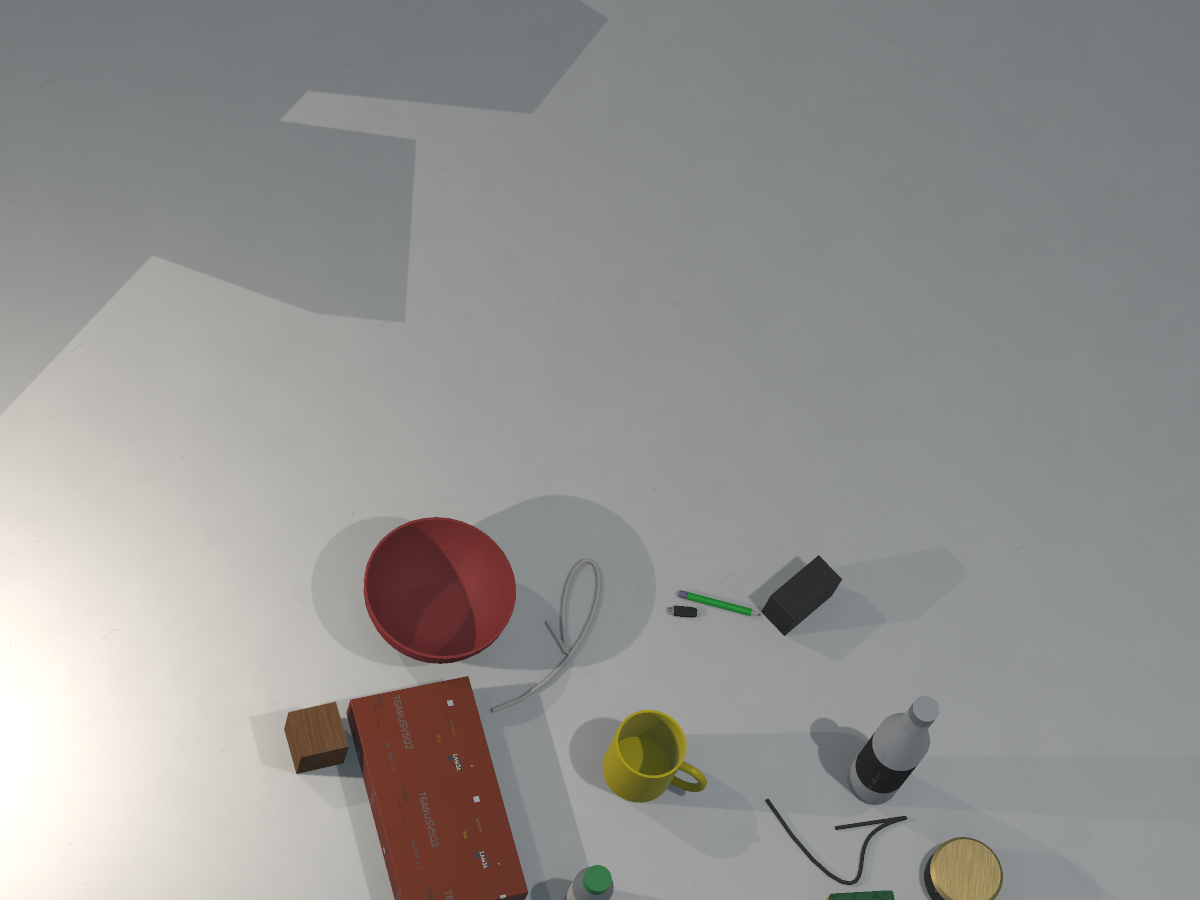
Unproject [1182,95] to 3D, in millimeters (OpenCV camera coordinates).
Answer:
(760, -462, 4144)

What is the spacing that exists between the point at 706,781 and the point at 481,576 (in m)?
0.35

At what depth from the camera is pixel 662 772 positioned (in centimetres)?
360.3

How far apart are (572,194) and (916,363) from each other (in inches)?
18.56

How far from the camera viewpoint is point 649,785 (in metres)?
3.54

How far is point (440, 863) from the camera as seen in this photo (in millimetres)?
3468

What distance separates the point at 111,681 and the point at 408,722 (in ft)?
1.10

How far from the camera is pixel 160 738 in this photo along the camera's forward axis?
3519 millimetres

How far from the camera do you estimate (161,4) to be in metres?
3.93

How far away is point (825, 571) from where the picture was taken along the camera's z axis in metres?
3.70

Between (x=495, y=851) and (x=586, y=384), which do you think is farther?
(x=586, y=384)

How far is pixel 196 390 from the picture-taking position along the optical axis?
3.71m

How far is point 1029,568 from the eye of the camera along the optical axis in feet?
12.48

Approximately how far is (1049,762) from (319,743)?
2.815 ft

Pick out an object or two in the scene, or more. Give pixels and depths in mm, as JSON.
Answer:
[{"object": "plug", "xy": [683, 611], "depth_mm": 3693}]

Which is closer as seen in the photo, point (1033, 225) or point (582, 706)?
point (582, 706)

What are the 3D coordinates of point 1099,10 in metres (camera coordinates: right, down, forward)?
(0.657, -0.578, 4.180)
